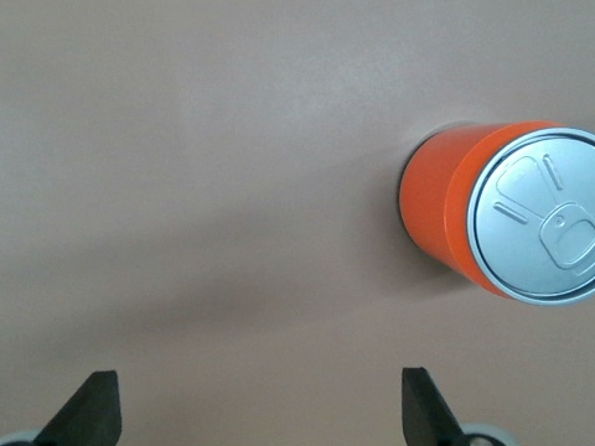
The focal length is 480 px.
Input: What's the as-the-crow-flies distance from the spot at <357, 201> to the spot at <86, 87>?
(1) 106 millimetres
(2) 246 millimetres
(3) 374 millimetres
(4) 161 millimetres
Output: (3) 374 millimetres
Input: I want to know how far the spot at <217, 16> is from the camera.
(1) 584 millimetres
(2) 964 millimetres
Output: (1) 584 millimetres
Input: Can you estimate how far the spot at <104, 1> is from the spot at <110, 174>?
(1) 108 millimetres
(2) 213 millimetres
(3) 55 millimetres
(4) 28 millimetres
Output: (2) 213 millimetres
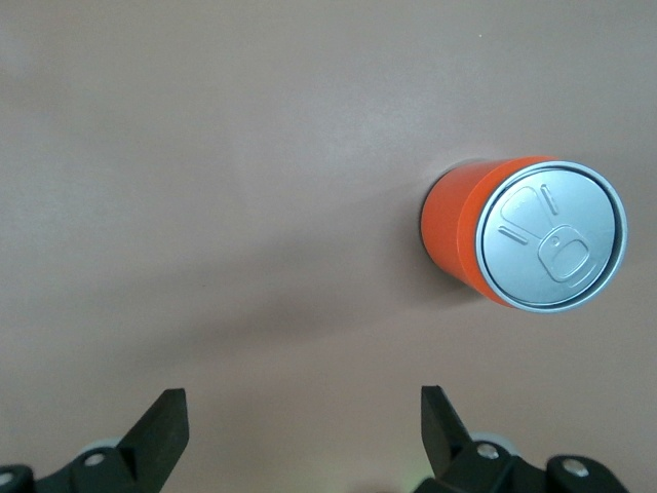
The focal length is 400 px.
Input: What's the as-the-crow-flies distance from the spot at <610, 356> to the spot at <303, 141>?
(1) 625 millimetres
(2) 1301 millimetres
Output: (1) 625 millimetres
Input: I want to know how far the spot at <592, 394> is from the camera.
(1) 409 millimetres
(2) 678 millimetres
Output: (2) 678 millimetres
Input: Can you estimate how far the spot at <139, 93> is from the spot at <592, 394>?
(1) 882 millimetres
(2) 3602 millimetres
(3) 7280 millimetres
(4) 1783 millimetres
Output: (1) 882 millimetres
